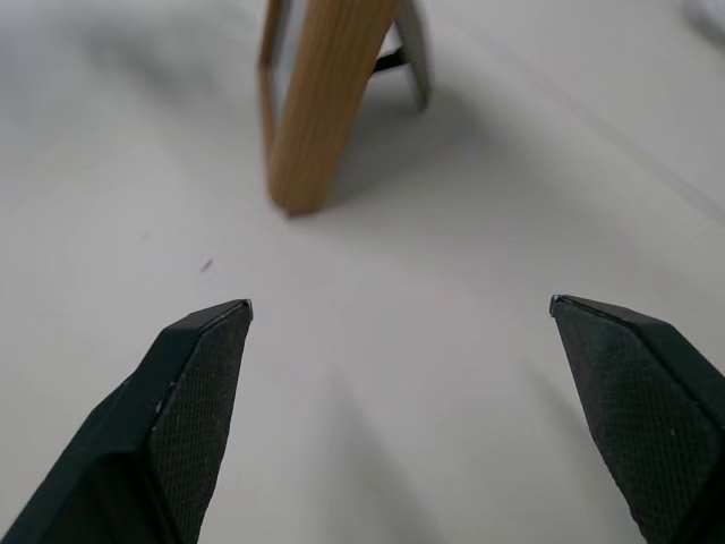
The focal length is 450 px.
Q1. How far is the spot at [246, 309] located from the spot at [303, 79]? (Unit: centimeters) Round it. Don't use digits.
A1. ten centimetres

Q2. For this image, determine the depth of the spot at [205, 389]. (Unit: centimeters) Round it. Don't use digits.
A2. seven centimetres

Q3. Q: distance between the spot at [671, 465] and the spot at [279, 152]? (Unit: centimeters) Round it. Don't use digits.
A3. seventeen centimetres

Q4. Which of the spot at [647, 490] or the spot at [279, 152] is the shorter distance from the camera?
A4. the spot at [647, 490]

Q5. Distance of the spot at [301, 83] from the lens? (Unit: centimeters) Round it. Don't use digits.
A5. seventeen centimetres

Q6. Give me the range from the camera to the spot at [246, 309]. (Unit: centimeters) Round it. Don't use digits.
A6. ten centimetres

Q7. the spot at [303, 79] further from lens than the spot at [671, 465]
Write 1 for yes and 0 for no.
A7. 1

